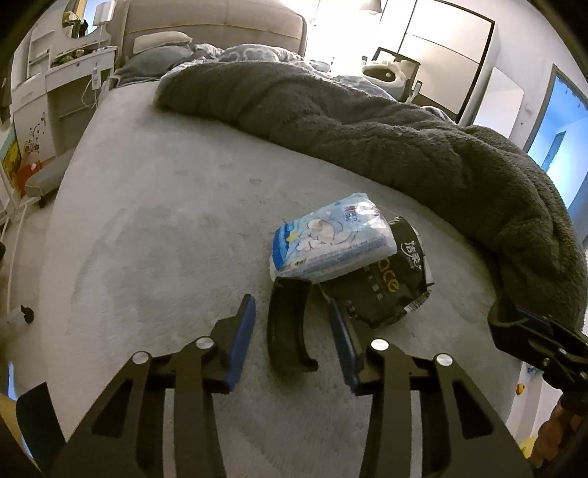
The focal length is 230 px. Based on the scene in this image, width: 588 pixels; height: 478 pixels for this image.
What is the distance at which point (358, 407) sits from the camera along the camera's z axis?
0.097 meters

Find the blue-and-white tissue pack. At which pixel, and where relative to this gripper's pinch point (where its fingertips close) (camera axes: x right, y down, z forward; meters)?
[330, 239], offset (0.023, -0.037, -0.002)

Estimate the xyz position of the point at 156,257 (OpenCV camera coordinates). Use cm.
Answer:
(-9.3, 1.0, 13.5)

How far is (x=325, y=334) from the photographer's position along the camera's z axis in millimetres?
126

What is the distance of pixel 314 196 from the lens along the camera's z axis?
0.220 metres

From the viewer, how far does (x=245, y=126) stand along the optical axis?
0.965ft

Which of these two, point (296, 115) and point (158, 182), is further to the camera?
point (296, 115)

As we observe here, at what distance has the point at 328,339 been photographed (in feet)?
0.409

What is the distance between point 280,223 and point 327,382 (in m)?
0.123

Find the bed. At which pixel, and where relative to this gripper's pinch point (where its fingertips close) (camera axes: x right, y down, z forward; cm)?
(146, 220), offset (-11.7, -5.3, 2.5)

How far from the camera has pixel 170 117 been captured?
0.311 metres

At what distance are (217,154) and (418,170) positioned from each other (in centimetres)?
24.2

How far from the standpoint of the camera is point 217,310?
0.402ft

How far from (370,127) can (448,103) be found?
1.878 m

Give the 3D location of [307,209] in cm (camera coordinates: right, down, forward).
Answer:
(1.4, -3.1, 20.4)

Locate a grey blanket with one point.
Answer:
(367, 121)

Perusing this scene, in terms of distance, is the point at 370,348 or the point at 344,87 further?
the point at 344,87

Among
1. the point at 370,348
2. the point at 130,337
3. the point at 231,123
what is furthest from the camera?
the point at 231,123

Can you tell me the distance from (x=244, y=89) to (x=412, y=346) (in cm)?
35.0

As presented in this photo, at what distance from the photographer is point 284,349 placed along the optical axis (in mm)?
111
